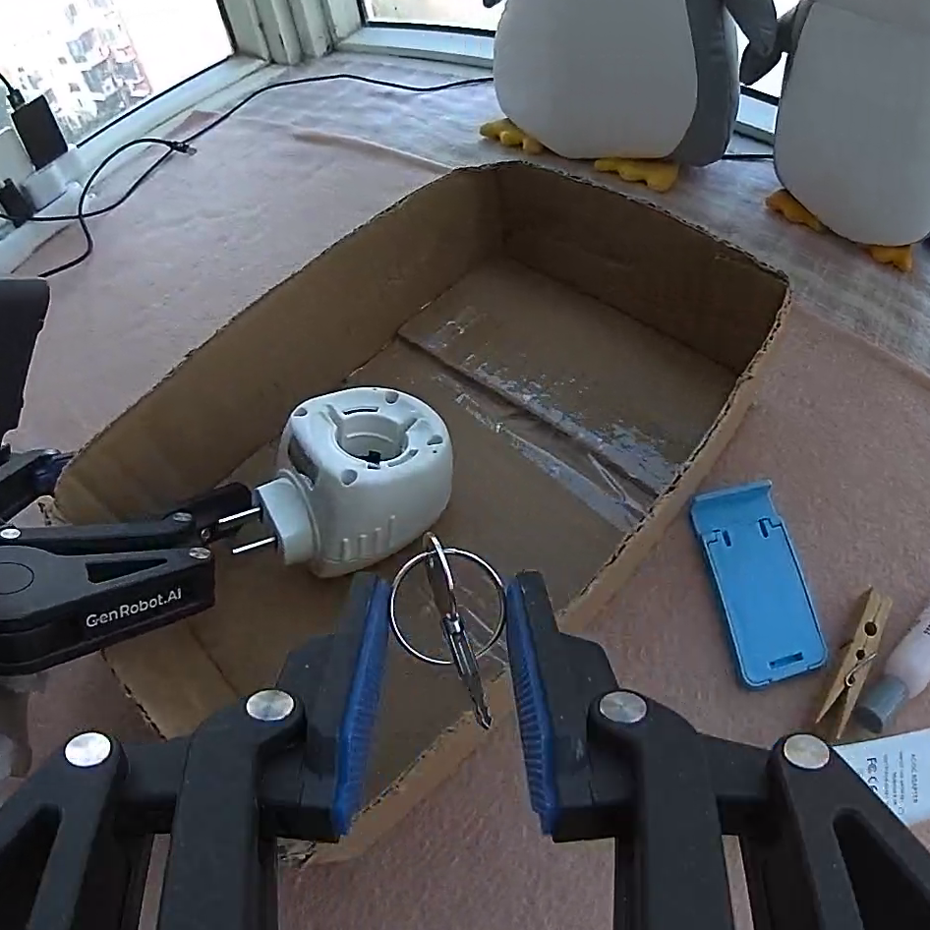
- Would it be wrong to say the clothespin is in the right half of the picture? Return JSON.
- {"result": "no"}
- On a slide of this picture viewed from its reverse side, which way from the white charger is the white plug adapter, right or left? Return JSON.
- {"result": "right"}
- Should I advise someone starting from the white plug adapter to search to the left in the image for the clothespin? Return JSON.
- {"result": "no"}
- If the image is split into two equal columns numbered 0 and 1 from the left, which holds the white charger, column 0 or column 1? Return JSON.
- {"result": "column 1"}
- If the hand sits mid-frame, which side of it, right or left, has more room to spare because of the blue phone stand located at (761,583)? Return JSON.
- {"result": "left"}
